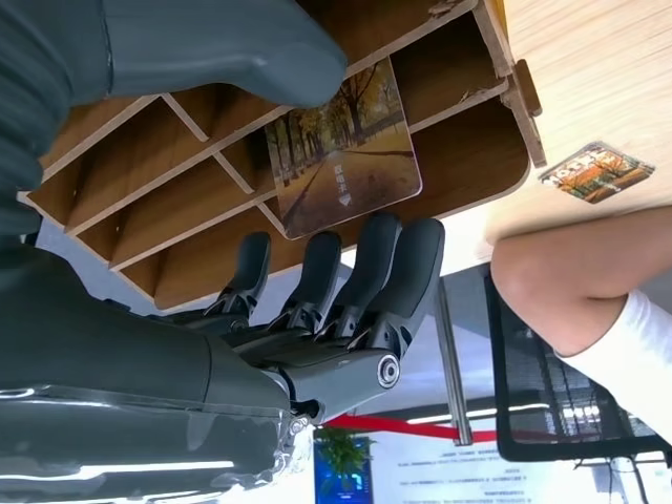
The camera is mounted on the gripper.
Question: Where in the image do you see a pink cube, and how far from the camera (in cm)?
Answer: The camera can't see the pink cube from here.

Question: Where in the image can you see the wooden tray?
Answer: column 161, row 201

